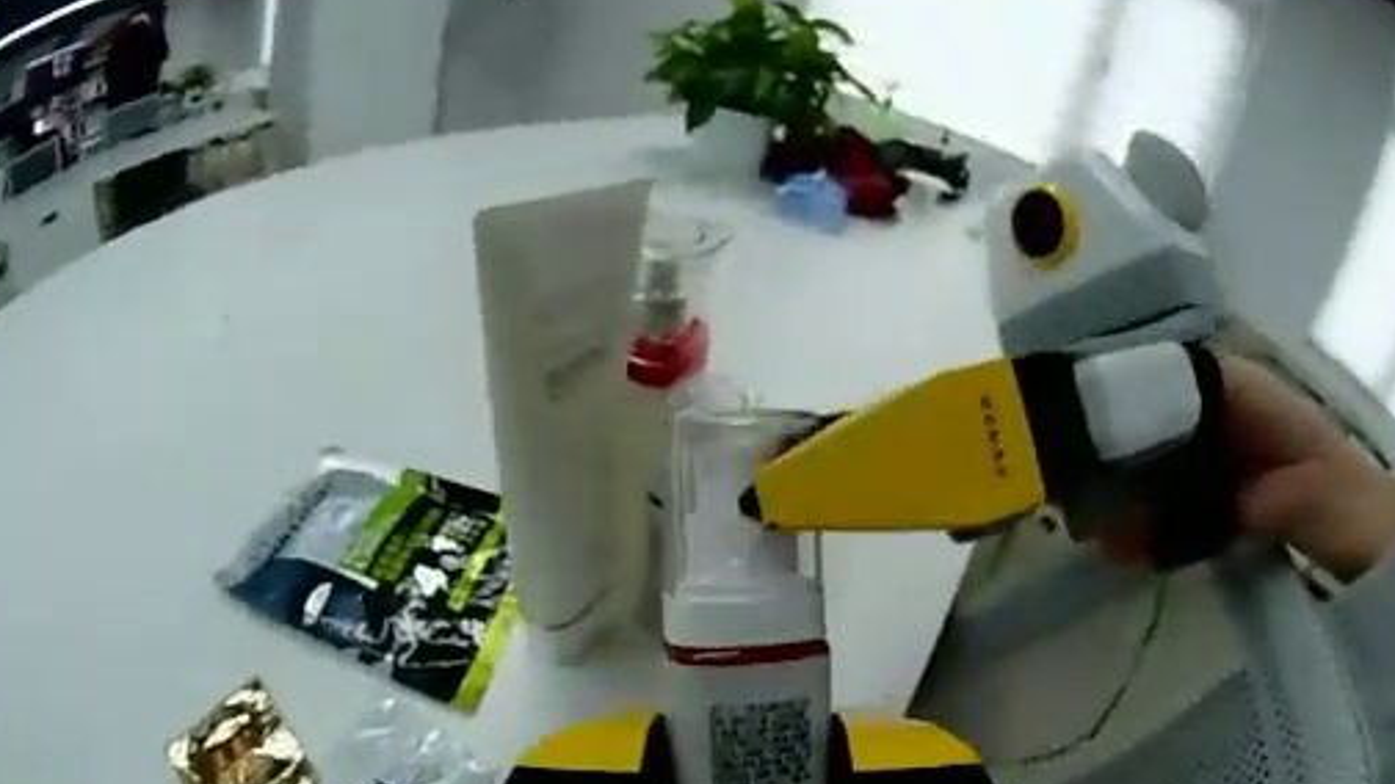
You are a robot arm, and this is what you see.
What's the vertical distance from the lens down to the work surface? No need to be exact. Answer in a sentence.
The camera is at 23 centimetres.
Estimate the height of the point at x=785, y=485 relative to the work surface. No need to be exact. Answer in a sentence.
It's 17 centimetres up.
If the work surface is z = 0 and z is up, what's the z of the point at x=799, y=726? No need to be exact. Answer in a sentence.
Its height is 14 centimetres.
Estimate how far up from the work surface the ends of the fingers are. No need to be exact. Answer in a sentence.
I'd estimate 11 centimetres.
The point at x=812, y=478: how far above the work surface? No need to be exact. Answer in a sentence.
Its height is 17 centimetres.
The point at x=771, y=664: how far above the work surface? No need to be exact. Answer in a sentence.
It's 14 centimetres up.
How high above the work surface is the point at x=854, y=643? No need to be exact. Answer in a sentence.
Its height is 0 centimetres.
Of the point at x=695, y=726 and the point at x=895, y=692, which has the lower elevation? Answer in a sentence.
The point at x=895, y=692 is lower.
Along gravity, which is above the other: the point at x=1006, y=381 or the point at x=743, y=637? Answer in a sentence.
The point at x=1006, y=381 is higher.
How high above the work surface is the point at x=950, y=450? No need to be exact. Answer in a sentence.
Its height is 18 centimetres.
